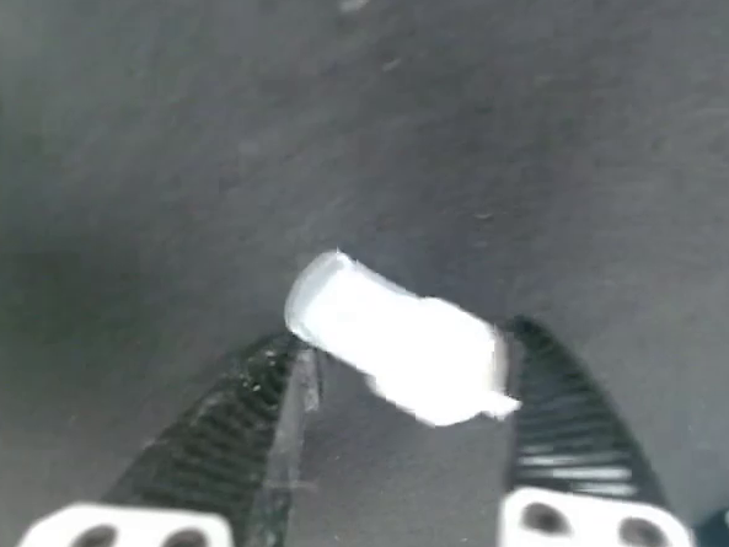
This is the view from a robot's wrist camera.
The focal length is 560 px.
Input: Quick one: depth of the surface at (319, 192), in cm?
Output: 10.3 centimeters.
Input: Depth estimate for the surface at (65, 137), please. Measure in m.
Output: 0.085 meters.
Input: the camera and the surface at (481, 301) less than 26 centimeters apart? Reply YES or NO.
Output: YES.
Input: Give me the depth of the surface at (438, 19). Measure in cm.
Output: 9.0 centimeters.
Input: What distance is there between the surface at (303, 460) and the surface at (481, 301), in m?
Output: 0.065 meters.
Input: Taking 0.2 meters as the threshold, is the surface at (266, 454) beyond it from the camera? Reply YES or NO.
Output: NO.
